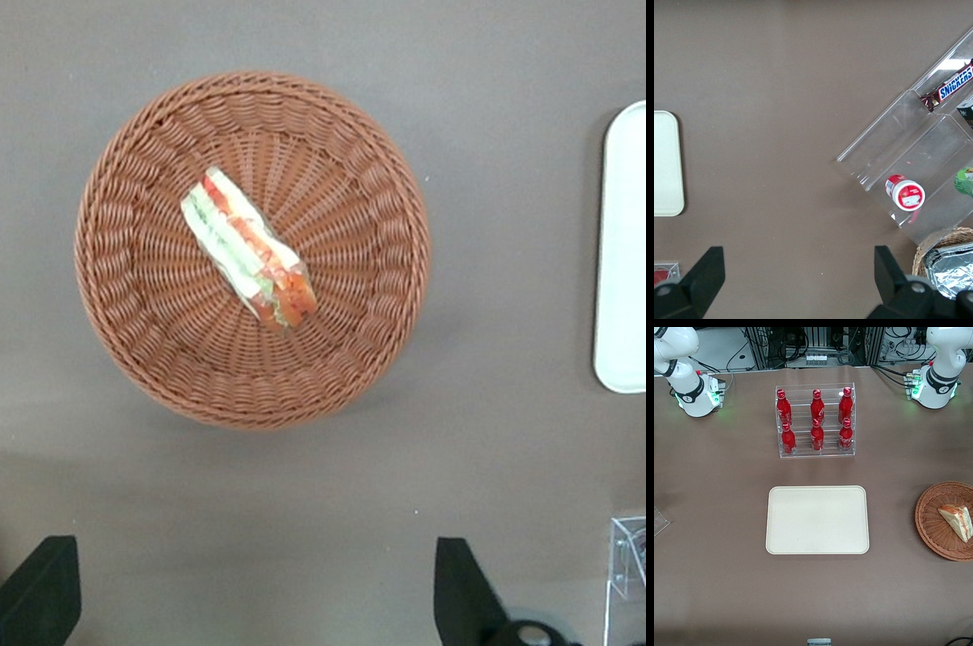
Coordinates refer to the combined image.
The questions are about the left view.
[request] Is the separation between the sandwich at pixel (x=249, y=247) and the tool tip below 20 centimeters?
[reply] No.
